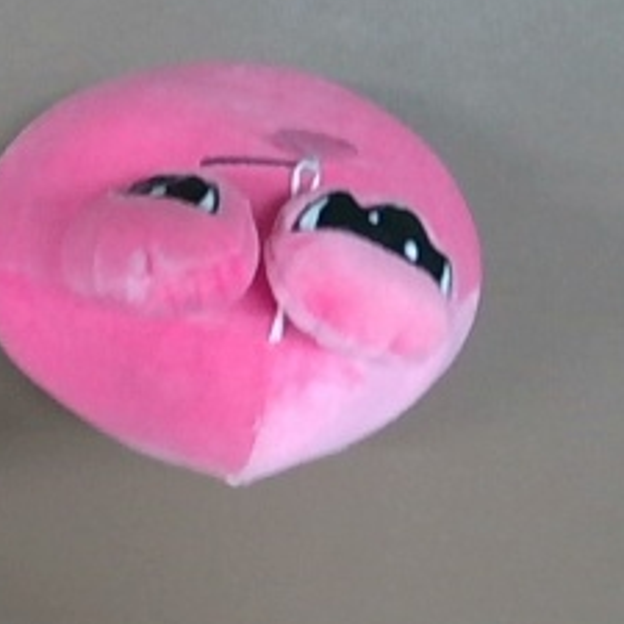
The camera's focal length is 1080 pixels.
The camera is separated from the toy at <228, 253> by 0.283 meters.
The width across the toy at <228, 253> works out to 0.171 meters.
